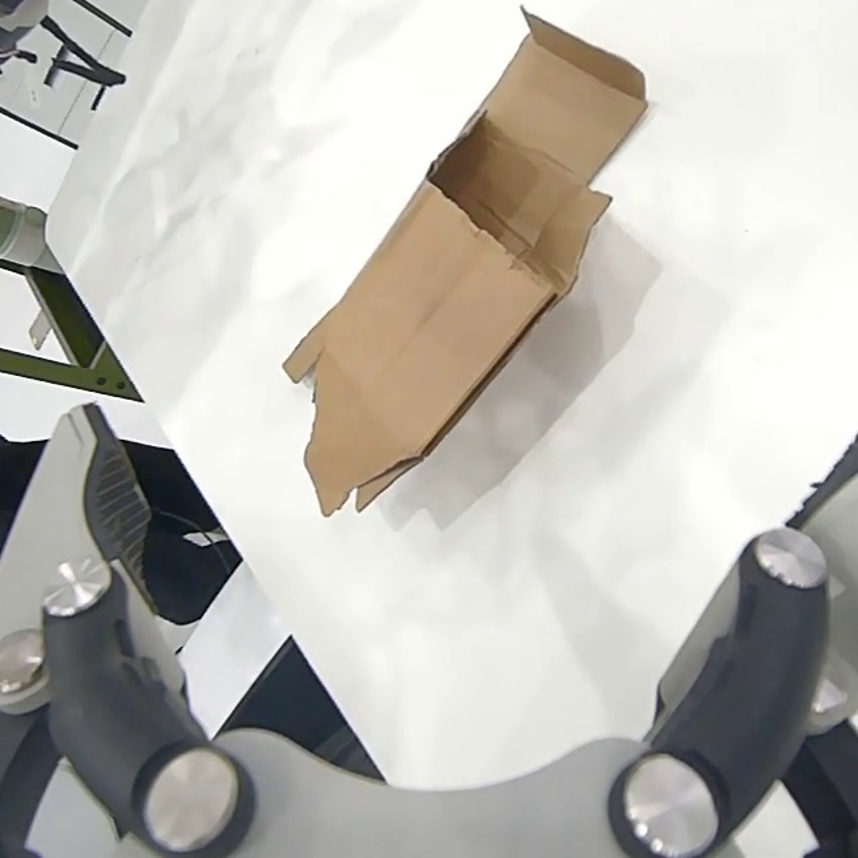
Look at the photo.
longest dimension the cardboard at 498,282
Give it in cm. approximately 23.2cm
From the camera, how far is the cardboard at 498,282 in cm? approximately 23.6cm
